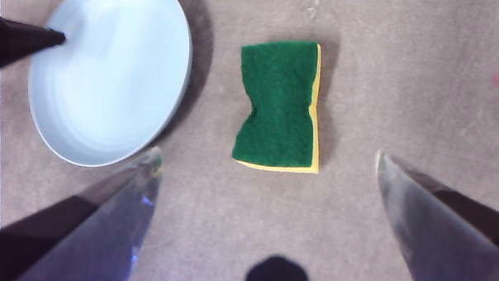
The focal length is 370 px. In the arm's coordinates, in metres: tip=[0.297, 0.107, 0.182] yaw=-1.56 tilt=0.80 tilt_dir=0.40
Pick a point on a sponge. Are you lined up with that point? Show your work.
Sponge: at (278, 135)
Going straight down, the gripper lands at: (351, 197)
Offset right in the image ≈ -0.047 m
Offset up in the image ≈ 0.045 m
Image right, in the arm's axes = (cos(yaw), sin(yaw)) = (cos(-1.56), sin(-1.56)) = (0.011, -1.000)
Image up, in the arm's axes = (-sin(yaw), cos(yaw)) = (1.000, 0.011)
Move = offset right * image right + offset up * image up = -0.047 * (0.011, -1.000) + 0.045 * (1.000, 0.011) = (0.044, 0.047) m
Goal = tip + move = (0.297, 0.107) + (0.044, 0.047) = (0.341, 0.154) m
Distance to move = sqrt(0.044^2 + 0.047^2) = 0.064 m
Lined up (within 0.02 m)? 0.064 >= 0.02, so no
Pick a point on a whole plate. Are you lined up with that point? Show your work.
Whole plate: at (107, 89)
Going straight down, the gripper lands at: (351, 197)
Offset right in the image ≈ -0.248 m
Offset up in the image ≈ 0.115 m
Image right, in the arm's axes = (cos(yaw), sin(yaw)) = (cos(-1.56), sin(-1.56)) = (0.011, -1.000)
Image up, in the arm's axes = (-sin(yaw), cos(yaw)) = (1.000, 0.011)
Move = offset right * image right + offset up * image up = -0.248 * (0.011, -1.000) + 0.115 * (1.000, 0.011) = (0.112, 0.249) m
Goal = tip + move = (0.297, 0.107) + (0.112, 0.249) = (0.409, 0.356) m
Distance to move = sqrt(0.112^2 + 0.249^2) = 0.273 m
Lined up (within 0.02 m)? 0.273 >= 0.02, so no
